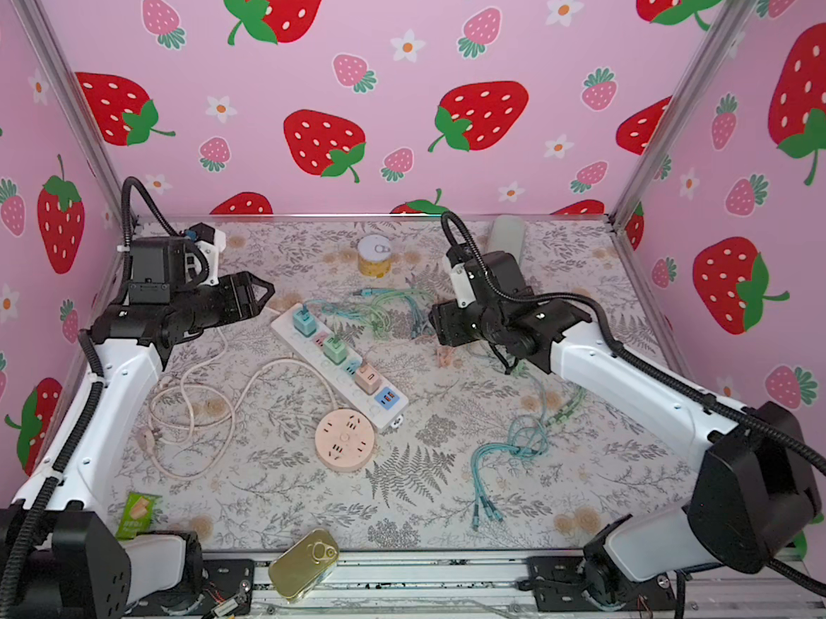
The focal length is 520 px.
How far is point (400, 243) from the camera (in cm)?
119.6
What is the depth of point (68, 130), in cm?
103.5
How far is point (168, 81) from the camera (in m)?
1.007
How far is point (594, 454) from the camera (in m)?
0.889
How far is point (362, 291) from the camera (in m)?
1.083
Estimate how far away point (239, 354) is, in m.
1.011
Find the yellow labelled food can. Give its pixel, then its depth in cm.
(374, 251), 110.5 cm
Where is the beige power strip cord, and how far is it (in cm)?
(227, 451), 88.9 cm
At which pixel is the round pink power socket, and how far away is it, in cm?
(345, 439), 87.3 cm
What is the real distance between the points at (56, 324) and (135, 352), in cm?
58.3
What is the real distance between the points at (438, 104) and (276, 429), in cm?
71.0
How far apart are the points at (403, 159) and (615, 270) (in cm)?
53.4
